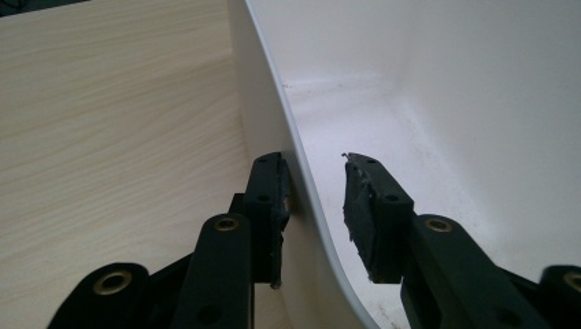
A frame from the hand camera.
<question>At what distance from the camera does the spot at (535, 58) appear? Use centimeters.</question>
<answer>approximately 20.2 cm</answer>
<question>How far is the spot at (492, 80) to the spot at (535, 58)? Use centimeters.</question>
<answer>approximately 2.8 cm</answer>
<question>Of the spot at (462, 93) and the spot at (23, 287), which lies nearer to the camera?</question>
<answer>the spot at (23, 287)</answer>
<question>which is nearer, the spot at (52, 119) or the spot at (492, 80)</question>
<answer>the spot at (492, 80)</answer>
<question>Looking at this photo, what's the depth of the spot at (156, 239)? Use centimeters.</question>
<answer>approximately 21.0 cm</answer>
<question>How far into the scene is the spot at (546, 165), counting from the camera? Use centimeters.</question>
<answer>approximately 20.0 cm</answer>
